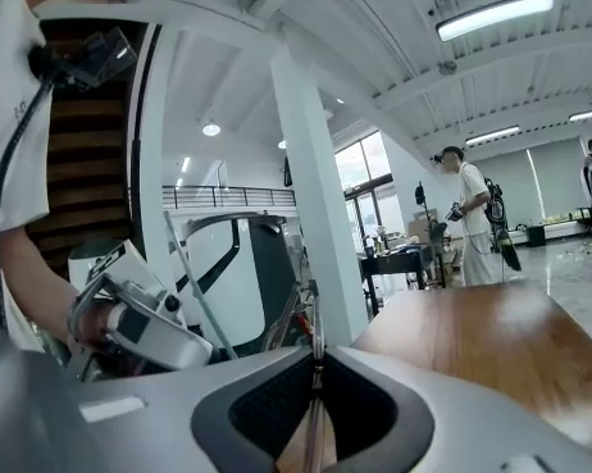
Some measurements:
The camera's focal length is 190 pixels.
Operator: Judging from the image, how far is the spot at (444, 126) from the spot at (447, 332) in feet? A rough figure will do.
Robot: 14
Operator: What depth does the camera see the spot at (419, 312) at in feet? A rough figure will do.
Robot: 2
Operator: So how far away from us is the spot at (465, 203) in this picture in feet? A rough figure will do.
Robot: 4
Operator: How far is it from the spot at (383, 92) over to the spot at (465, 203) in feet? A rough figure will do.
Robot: 6
